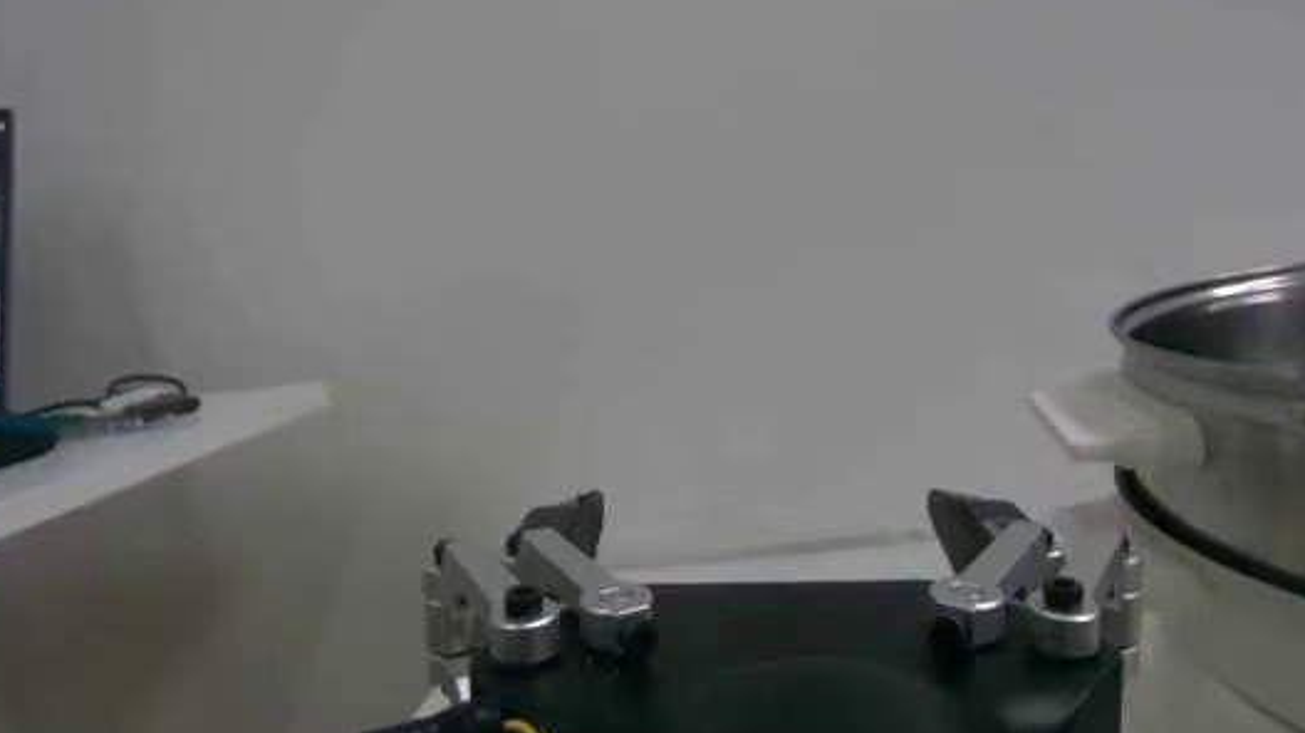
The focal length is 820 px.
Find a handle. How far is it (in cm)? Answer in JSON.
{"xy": [1110, 424], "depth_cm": 30.4}
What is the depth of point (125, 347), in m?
0.748
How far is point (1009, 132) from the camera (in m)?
0.635
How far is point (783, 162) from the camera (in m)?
0.658
